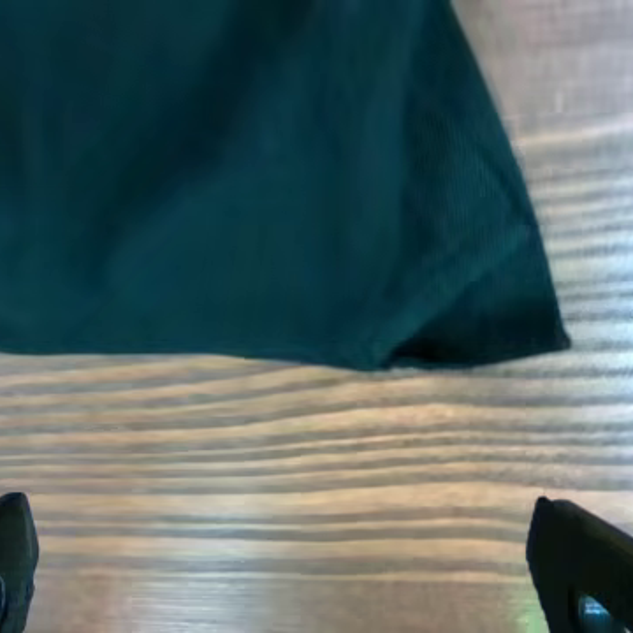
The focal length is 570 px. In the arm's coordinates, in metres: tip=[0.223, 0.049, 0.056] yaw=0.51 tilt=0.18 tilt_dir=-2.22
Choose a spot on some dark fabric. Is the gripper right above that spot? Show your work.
Dark fabric: pixel (57, 176)
Where the gripper would land: (337, 326)
Gap right in the image: about -0.076 m
Gap up in the image: about 0.036 m
Image right, in the arm's axes = (cos(yaw), sin(yaw)) = (cos(0.51), sin(0.51)) = (0.873, 0.488)
Image up, in the arm's axes = (-sin(yaw), cos(yaw)) = (-0.488, 0.873)
Move = gap right * image right + gap up * image up = -0.076 * (0.873, 0.488) + 0.036 * (-0.488, 0.873) = (-0.084, -0.006) m
Target = tip + move = (0.223, 0.049) + (-0.084, -0.006) = (0.139, 0.043) m
Distance to move = sqrt((-0.084)^2 + (-0.006)^2) = 0.084 m
Lined up (within 0.02 m)? 0.084 >= 0.02, so no
